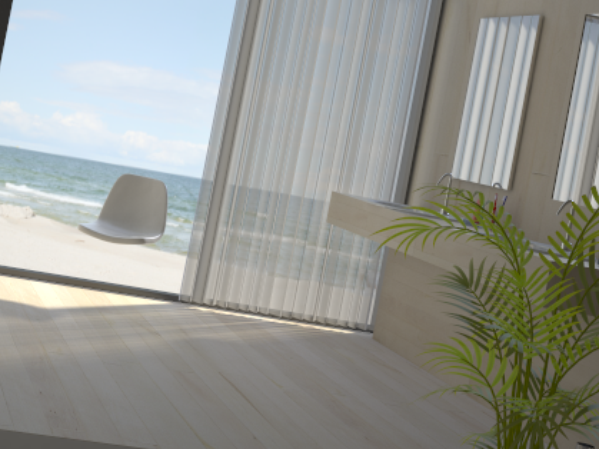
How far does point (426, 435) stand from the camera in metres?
5.13

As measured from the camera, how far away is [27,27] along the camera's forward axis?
16.6 m

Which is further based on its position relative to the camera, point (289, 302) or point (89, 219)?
point (89, 219)

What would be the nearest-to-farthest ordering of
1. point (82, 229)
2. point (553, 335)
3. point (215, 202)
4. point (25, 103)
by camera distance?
point (553, 335)
point (82, 229)
point (215, 202)
point (25, 103)

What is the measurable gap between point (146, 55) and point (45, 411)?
13162 millimetres

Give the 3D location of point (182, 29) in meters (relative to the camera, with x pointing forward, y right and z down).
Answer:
(17.02, -1.59, -2.65)

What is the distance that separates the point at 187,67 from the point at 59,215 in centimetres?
265

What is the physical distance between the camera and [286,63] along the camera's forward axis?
706cm

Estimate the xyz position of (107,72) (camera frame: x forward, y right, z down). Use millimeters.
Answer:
(16930, -2591, -2052)

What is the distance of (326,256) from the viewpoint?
727cm

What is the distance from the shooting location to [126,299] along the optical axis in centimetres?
685

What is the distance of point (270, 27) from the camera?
7015 millimetres

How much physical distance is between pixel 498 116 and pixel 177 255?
11.2m

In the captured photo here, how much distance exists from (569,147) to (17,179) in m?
12.0

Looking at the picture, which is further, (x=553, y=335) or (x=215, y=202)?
(x=215, y=202)

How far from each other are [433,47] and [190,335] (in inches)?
92.8

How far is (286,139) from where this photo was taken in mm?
7074

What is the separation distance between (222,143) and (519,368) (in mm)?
3970

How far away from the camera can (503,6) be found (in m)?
6.67

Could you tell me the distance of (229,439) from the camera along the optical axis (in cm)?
439

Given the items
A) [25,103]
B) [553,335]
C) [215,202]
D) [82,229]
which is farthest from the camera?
[25,103]

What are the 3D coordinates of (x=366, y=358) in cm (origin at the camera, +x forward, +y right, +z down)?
(662, 33, 67)

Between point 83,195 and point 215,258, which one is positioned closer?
point 215,258
